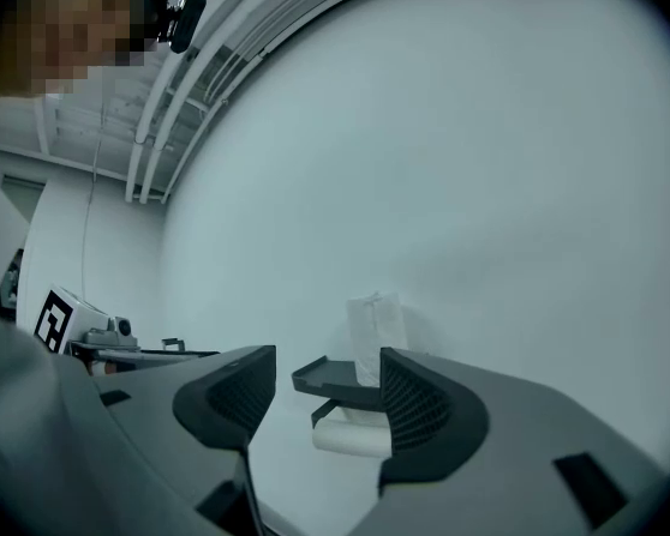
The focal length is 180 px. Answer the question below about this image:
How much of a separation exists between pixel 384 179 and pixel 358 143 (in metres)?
0.115

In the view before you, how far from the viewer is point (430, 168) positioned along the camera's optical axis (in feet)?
0.826

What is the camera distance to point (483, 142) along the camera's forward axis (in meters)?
0.205

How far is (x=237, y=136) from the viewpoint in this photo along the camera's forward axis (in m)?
0.690

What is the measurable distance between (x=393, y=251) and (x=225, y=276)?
0.536m

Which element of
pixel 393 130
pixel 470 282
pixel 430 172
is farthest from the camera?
pixel 393 130

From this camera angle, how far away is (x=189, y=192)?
1.057 meters

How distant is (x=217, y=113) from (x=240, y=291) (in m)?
1.566

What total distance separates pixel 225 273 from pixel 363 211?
49.8cm

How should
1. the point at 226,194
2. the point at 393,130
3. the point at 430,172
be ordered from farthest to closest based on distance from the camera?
the point at 226,194, the point at 393,130, the point at 430,172

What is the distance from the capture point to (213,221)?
67.3 cm

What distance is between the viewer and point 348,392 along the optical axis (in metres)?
0.184

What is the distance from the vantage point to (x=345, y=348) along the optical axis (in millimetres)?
303

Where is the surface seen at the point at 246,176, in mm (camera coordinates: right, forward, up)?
(-310, 553, 318)

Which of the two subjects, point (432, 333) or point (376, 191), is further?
point (376, 191)

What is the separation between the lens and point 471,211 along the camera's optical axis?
21.9cm

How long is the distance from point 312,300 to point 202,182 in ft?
3.561

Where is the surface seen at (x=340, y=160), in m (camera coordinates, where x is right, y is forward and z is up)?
(0.012, 0.346, 0.228)

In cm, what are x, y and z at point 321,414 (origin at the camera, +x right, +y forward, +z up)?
(-2.0, 23.4, -22.2)

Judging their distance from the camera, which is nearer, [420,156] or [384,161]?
[420,156]

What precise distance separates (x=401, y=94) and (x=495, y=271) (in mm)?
394

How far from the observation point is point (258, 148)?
54.1 cm

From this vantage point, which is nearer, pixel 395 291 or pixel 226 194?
pixel 395 291
